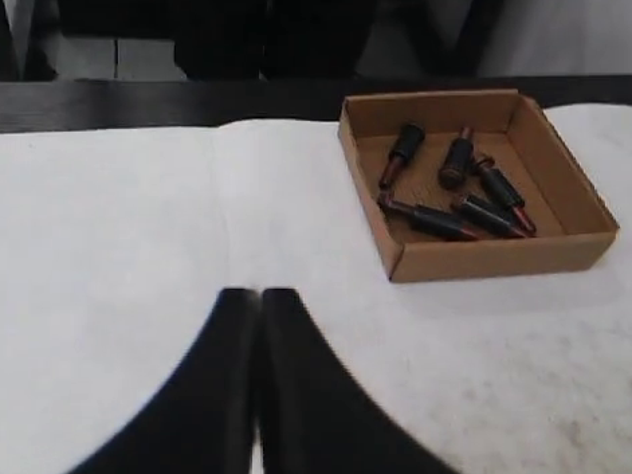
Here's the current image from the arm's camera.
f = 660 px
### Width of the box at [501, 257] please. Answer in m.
The box at [501, 257] measures 0.168m across.

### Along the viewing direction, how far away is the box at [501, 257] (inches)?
Measured from the camera, the box at [501, 257] is 17.4in away.

